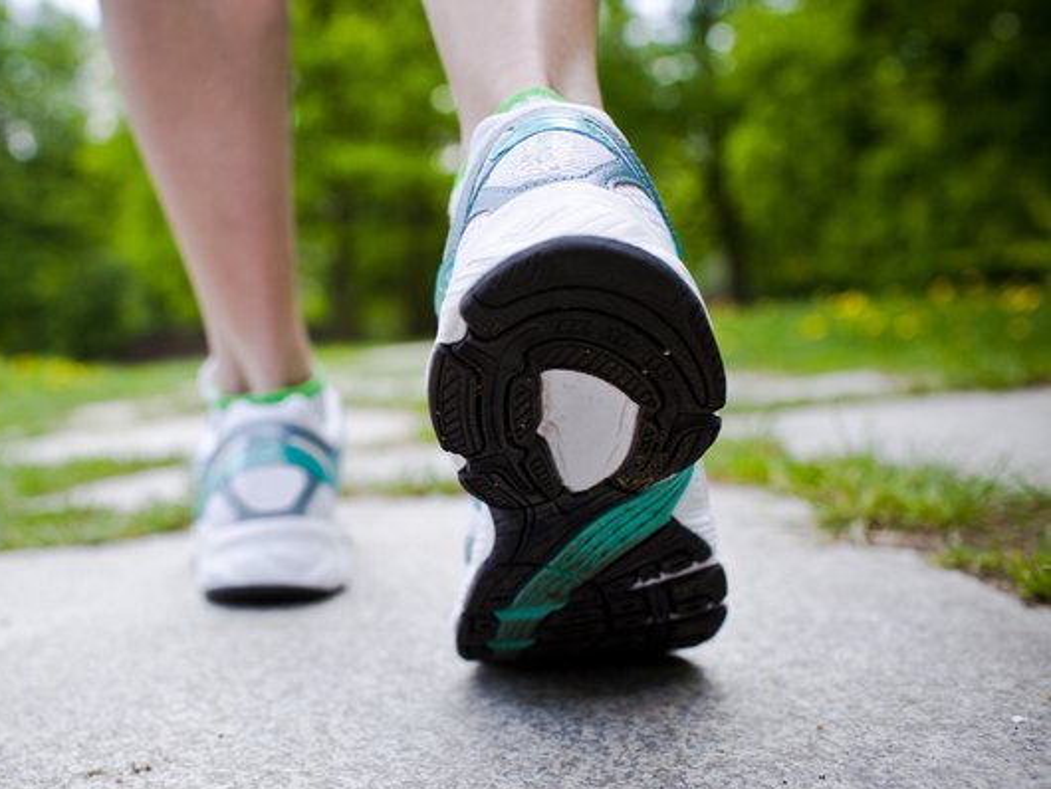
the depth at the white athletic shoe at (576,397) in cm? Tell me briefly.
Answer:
Estimated at 42.3 cm.
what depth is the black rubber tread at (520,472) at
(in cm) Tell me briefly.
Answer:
It's about 43.0 cm away.
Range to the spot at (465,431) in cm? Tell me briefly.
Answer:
Around 42.1 cm.
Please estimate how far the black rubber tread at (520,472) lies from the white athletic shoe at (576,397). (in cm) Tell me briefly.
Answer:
They're about 2.9 cm apart.
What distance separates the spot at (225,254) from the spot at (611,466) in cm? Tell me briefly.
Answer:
About 25.5 cm apart.
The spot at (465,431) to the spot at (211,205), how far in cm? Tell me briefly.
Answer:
Just about 23.9 cm.
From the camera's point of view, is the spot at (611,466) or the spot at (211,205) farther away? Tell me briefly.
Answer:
The spot at (211,205) is farther.
